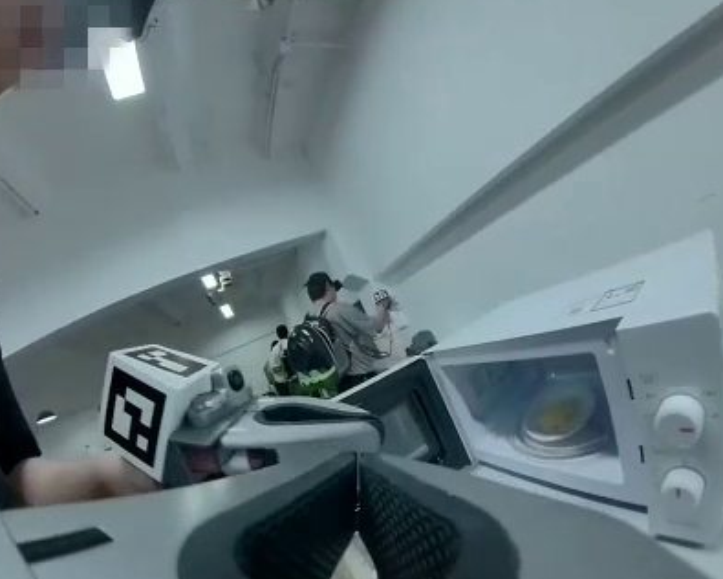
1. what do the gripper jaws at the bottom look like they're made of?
The dark textured pads look like rubber or a soft plastic.
2. Could you estimate how far the spot at pixel (582, 253) is from the camera?
3.7 feet.
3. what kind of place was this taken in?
It's an indoor room with white walls and ceiling lights, with people working in the background.
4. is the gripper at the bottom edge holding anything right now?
nothing that I can see
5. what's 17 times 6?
102
